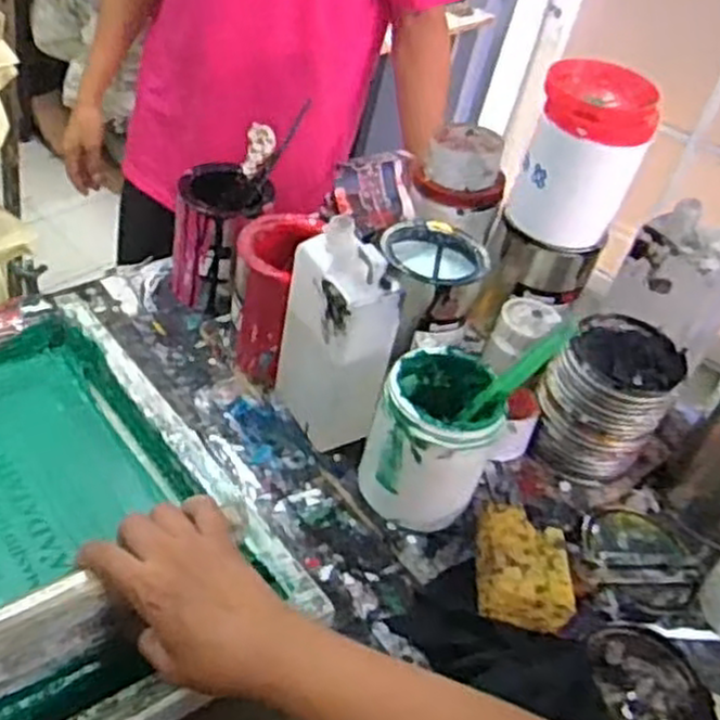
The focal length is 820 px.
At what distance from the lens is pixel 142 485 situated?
2.476 ft

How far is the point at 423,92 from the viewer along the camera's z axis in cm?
119.1

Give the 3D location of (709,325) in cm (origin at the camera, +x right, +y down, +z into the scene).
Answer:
(32.5, -3.6, 85.9)

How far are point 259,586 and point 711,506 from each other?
0.518 metres

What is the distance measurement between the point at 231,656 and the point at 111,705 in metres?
0.114

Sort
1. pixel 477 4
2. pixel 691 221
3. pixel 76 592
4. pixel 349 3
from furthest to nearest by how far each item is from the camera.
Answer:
pixel 477 4 > pixel 349 3 > pixel 691 221 > pixel 76 592

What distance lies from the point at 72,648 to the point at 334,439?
0.325 meters

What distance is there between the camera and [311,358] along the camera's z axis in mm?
782

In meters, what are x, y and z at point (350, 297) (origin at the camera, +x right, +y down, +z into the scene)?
(-0.011, -0.054, 0.704)

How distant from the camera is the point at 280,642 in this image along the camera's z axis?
0.520 metres

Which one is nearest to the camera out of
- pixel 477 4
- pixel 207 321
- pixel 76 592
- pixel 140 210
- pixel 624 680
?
pixel 76 592

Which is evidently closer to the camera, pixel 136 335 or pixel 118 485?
pixel 118 485

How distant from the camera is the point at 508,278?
3.098 feet

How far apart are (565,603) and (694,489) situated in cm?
23.8

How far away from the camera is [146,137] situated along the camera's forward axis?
1281 millimetres

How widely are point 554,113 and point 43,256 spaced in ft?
6.699

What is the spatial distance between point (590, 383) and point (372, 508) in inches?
8.90

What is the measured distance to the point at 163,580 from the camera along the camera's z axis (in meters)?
0.533

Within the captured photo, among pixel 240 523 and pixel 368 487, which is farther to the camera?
pixel 368 487

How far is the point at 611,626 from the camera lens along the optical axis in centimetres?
77.3

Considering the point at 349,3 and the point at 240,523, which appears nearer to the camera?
the point at 240,523

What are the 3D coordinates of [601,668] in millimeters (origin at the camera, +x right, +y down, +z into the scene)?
(189, 249, 742)

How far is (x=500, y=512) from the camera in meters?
0.759
